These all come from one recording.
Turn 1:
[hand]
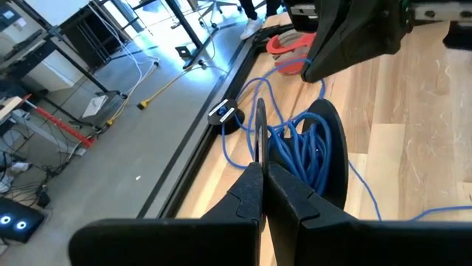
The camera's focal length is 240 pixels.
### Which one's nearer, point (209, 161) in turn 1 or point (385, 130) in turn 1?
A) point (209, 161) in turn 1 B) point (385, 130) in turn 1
B

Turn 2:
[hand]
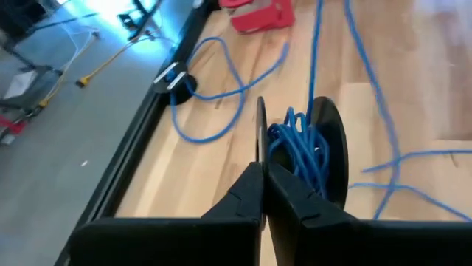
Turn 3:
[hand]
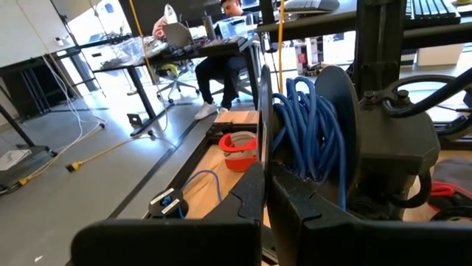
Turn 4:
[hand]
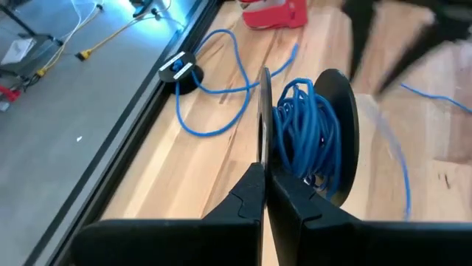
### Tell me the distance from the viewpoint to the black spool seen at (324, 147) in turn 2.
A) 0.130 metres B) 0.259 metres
A

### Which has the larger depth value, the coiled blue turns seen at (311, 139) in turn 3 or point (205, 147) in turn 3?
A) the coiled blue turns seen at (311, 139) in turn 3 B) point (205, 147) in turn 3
B

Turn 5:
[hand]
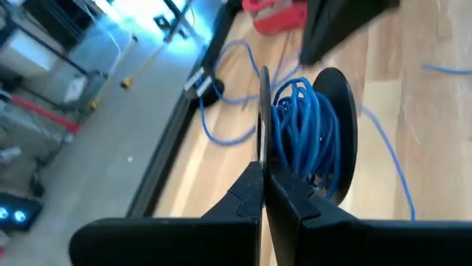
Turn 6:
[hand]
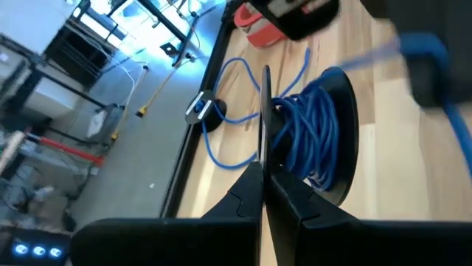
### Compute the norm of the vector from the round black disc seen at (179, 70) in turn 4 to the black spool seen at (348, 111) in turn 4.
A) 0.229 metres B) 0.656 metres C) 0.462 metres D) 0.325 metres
D

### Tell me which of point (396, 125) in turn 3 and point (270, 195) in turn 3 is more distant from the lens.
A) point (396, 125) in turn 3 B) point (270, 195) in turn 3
A

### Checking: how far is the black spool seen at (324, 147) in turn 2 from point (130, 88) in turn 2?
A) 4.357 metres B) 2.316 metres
B

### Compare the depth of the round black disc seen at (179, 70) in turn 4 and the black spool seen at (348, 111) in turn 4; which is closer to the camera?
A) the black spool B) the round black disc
A

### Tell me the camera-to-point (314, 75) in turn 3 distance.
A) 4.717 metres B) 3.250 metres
B

